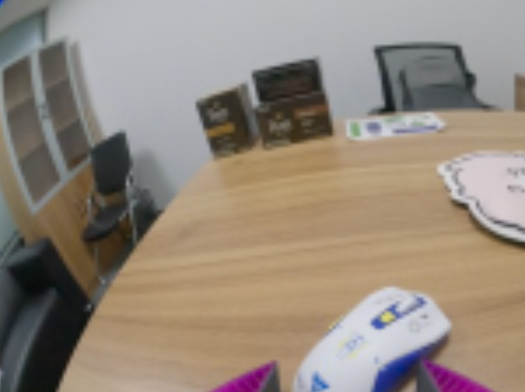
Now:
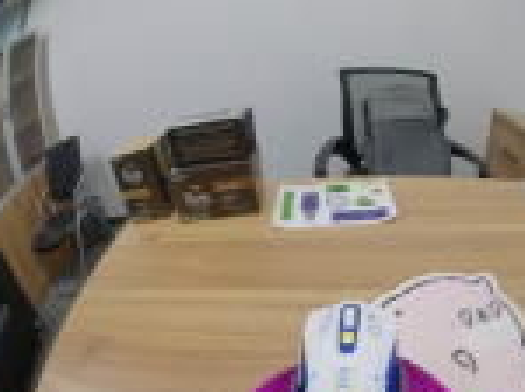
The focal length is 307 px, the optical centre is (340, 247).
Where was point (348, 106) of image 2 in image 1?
[386, 78]
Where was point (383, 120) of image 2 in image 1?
[419, 87]
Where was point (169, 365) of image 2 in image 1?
[274, 219]
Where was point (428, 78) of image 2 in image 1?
[454, 50]
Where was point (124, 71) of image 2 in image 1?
[166, 69]
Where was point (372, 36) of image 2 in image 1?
[398, 19]
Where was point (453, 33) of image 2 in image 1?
[469, 10]
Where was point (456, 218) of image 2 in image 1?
[493, 129]
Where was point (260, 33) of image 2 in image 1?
[296, 24]
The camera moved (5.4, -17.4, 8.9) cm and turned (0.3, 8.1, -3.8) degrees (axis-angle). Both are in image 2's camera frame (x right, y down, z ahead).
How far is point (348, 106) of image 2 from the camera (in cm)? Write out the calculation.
Match in image 1: (386, 78)
Lens distortion: too large to triangulate
Depth ≈ 117.1 cm
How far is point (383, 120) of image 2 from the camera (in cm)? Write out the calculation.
Match in image 1: (419, 87)
Lens distortion: too large to triangulate
Depth ≈ 108.8 cm
